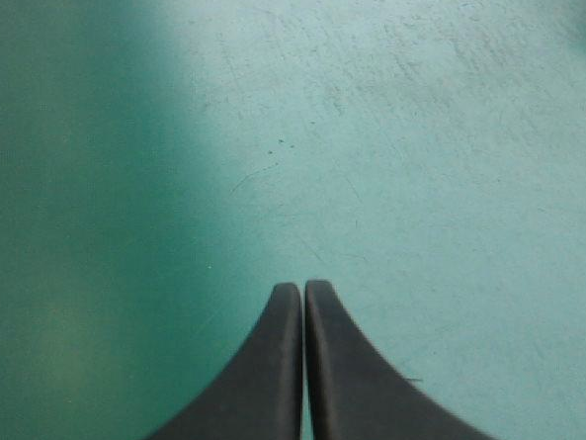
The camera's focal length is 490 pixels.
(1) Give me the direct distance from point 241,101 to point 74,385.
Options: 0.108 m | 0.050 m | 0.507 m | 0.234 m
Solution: 0.234 m
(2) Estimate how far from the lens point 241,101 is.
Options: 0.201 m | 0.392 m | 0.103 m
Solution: 0.392 m
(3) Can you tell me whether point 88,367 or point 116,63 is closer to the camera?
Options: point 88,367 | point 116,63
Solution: point 88,367
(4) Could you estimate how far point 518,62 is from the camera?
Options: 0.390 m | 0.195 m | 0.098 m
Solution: 0.390 m
